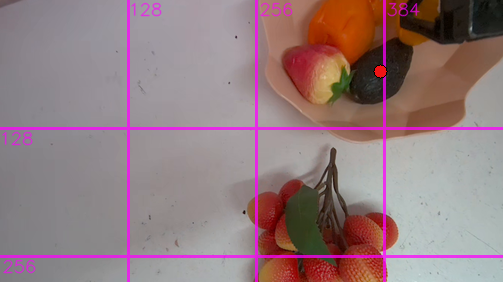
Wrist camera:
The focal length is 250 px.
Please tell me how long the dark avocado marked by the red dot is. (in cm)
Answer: 7.7
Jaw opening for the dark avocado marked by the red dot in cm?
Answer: 5.3
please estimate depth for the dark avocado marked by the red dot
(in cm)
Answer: 26.1
